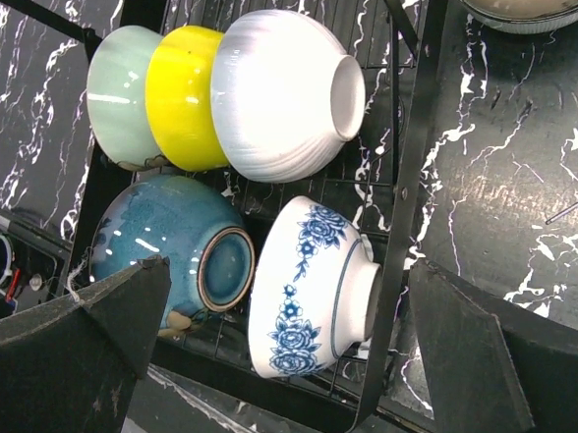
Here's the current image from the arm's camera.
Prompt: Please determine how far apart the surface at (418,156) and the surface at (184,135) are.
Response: 6.4in.

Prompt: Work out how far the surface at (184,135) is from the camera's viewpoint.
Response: 11.9in.

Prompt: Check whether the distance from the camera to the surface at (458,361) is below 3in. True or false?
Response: False.

